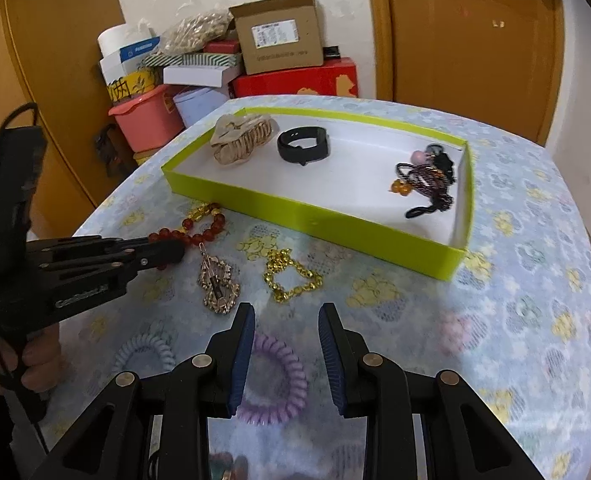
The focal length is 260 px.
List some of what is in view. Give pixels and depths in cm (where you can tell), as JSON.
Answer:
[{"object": "lime-green tray", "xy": [316, 217], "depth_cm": 17.1}, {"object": "ring-like trinket", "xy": [230, 476]}, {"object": "pale blue coil tie", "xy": [145, 353]}, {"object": "rhinestone clip", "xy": [219, 286], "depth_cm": 16.9}, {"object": "red bead bracelet", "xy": [198, 229]}, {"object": "purple coil tie", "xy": [274, 381]}]

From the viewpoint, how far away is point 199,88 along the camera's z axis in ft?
2.146

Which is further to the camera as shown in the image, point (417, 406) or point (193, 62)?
point (193, 62)

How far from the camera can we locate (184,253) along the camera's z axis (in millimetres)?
190

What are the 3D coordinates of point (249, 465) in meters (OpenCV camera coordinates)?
(-0.022, 0.117, 0.094)

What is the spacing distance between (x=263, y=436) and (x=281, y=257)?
11.8 cm

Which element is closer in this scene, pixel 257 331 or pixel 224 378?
pixel 224 378

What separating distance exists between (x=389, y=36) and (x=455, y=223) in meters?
0.862

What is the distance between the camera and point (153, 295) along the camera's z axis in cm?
17.4

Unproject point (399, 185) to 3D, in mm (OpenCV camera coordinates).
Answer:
(89, -47, 206)

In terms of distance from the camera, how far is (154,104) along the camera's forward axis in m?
0.674

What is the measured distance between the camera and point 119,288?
12.0 centimetres

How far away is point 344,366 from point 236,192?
0.515ft

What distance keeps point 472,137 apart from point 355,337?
0.328 meters

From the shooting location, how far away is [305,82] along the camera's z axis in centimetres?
70.4

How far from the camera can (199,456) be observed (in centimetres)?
4.0

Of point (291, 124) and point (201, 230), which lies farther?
point (291, 124)

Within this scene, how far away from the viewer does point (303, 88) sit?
72.2 centimetres
